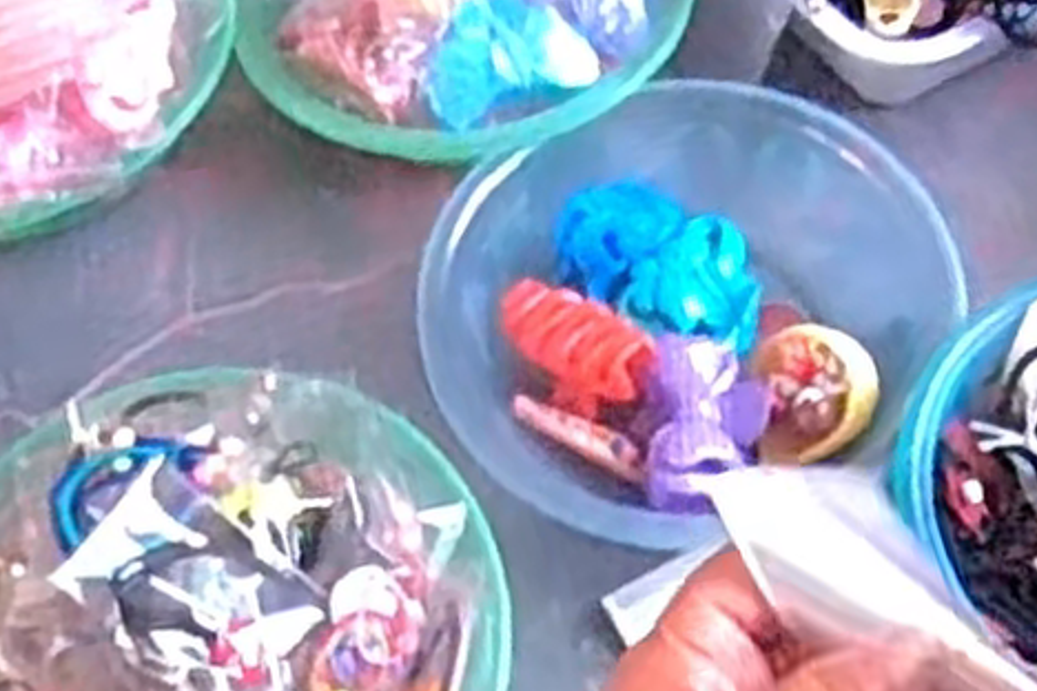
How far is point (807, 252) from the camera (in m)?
0.687
